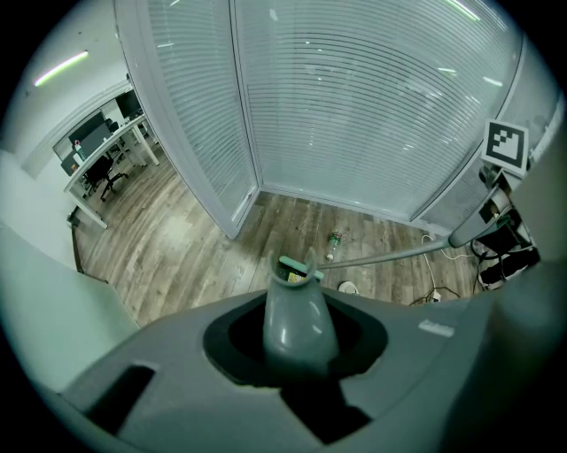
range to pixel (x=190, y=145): 346 millimetres
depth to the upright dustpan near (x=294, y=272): 678 millimetres
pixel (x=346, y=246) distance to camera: 792 millimetres
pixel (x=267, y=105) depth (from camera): 531 millimetres
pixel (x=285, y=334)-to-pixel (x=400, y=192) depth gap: 646 millimetres
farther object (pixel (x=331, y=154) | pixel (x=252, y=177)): Pixel (x=252, y=177)
